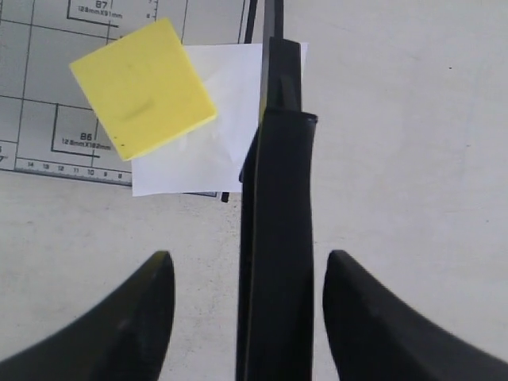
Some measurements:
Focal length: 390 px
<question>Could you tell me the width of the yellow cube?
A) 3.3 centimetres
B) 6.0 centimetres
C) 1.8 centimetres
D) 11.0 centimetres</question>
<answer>B) 6.0 centimetres</answer>
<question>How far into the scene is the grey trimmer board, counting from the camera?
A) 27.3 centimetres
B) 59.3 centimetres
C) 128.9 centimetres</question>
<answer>A) 27.3 centimetres</answer>
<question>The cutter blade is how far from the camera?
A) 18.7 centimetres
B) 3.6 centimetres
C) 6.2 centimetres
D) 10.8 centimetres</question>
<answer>D) 10.8 centimetres</answer>
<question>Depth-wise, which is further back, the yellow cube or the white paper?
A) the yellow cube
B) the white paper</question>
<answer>B) the white paper</answer>
